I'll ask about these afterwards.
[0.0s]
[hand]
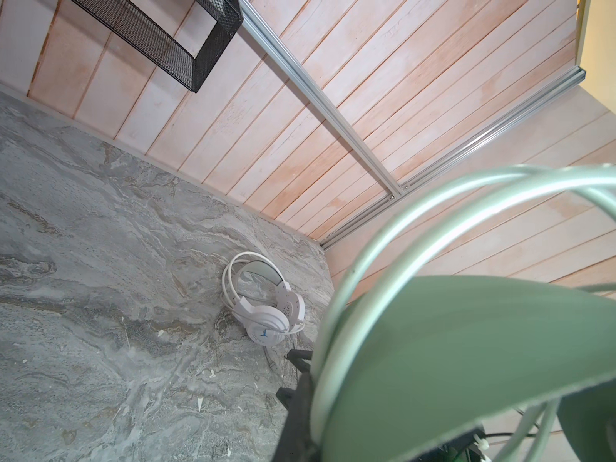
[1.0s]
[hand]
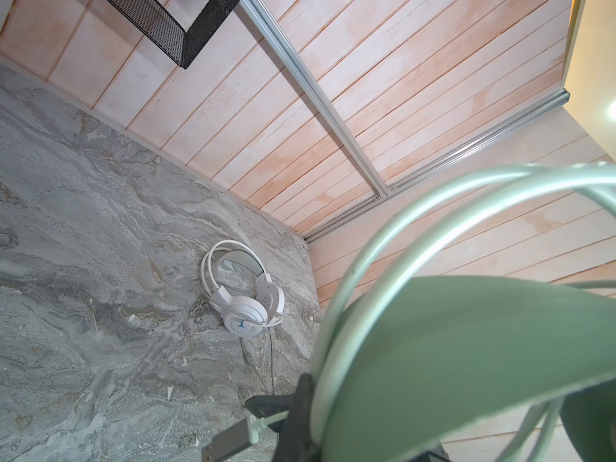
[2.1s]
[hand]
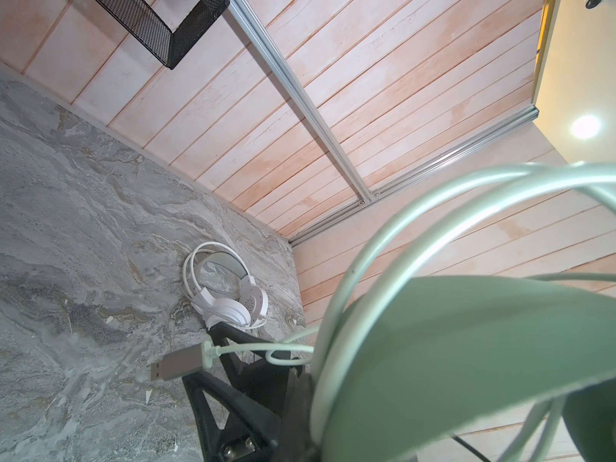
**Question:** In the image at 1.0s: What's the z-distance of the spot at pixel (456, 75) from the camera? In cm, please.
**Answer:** 67.9 centimetres

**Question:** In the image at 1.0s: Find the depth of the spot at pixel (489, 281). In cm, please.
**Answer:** 8.0 centimetres

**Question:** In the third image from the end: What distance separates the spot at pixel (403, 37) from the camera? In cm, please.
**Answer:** 59.3 centimetres

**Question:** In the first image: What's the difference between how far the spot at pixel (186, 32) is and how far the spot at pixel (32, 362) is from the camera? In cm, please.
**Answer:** 17.1 centimetres

